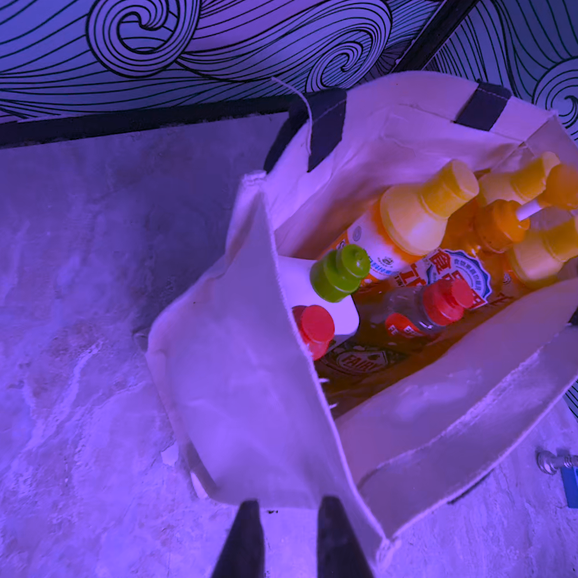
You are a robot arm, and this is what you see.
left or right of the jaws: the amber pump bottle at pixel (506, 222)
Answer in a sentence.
I'd say right.

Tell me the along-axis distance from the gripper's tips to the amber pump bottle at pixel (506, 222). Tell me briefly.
Still 8.8 inches.

